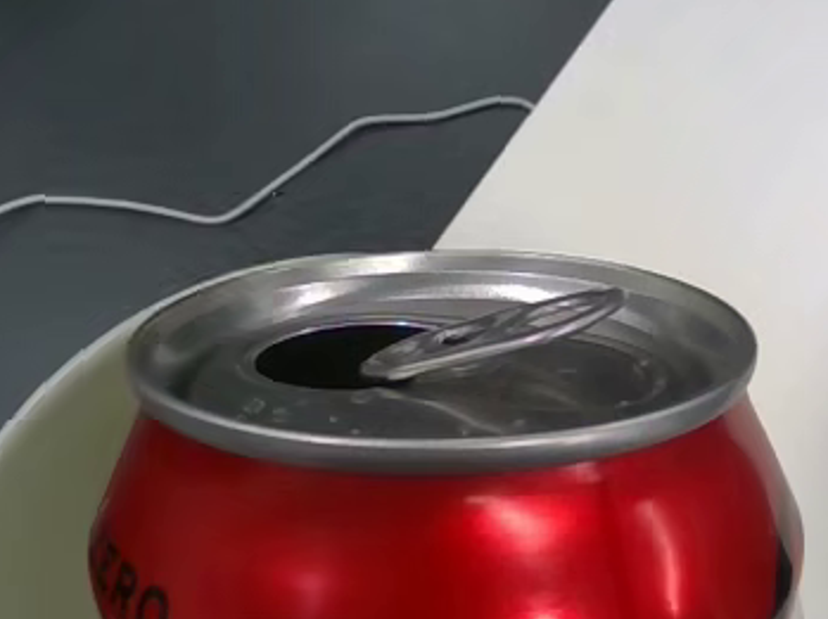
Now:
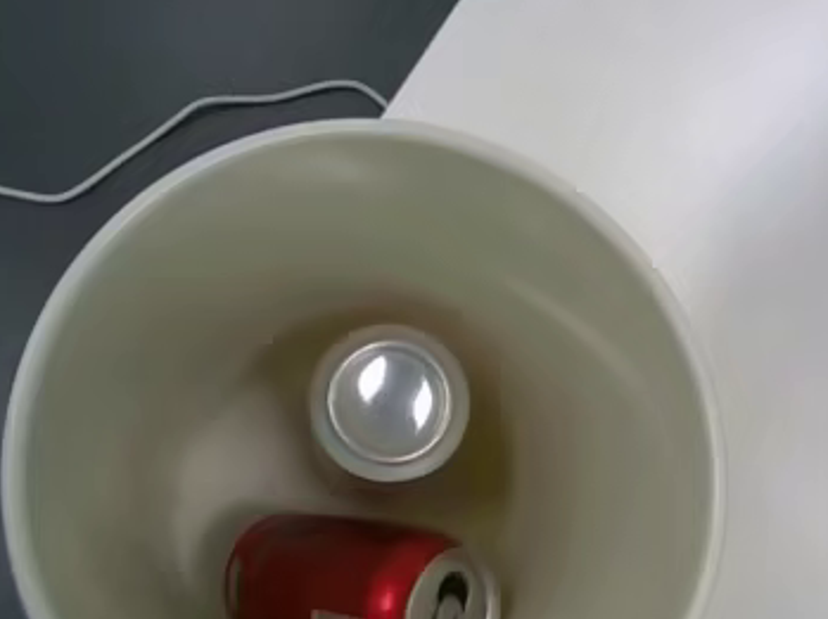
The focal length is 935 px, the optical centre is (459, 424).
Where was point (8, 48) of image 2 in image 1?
[180, 72]
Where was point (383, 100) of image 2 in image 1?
hidden
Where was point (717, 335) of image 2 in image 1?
out of view
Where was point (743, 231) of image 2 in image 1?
out of view
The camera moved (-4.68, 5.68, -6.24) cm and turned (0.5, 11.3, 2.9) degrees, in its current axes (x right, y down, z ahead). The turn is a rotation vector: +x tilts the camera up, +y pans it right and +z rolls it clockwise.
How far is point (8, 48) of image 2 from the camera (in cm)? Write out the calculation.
Match in image 1: (180, 72)
Lens distortion: small
Corrected for the turn = (180, 72) rotated by (-0.5, -11.3, -2.9) degrees = (-54, 72)
Shift in x = -54 - 8 = -62 px
Pixels from centre = -54 - 459 = -513 px
Depth = (focal length × move right - pixels from centre × move ahead) / shift = (935 × (-4.68) - (-513) × (-6.24)) / (-62) = (-4375.8 - 3201.12) / (-62) = -7576.92 / (-62) = 122.2 cm
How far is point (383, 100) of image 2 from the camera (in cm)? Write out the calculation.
Match in image 1: hidden, so can't triangulate
Depth ≈ 134.0 cm
